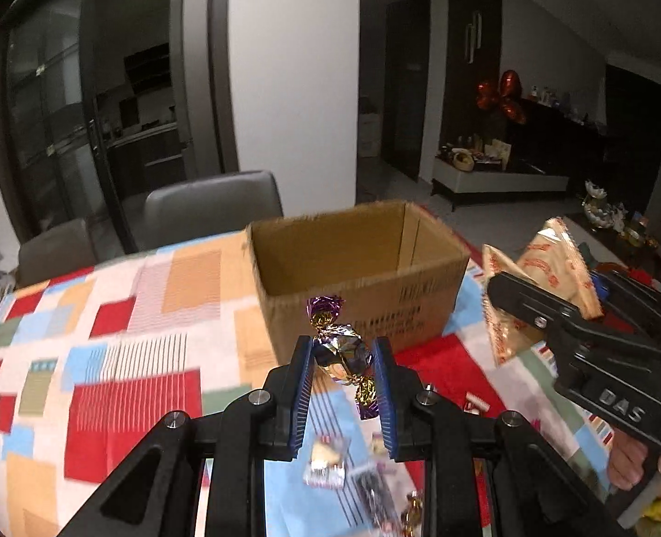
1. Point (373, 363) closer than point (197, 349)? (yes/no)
Yes
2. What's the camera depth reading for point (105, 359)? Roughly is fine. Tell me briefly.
That's 0.3 meters.
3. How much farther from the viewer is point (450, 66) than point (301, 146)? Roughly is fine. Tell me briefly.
Approximately 0.5 meters.
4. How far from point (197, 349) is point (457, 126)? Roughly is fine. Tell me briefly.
They're about 2.7 meters apart.
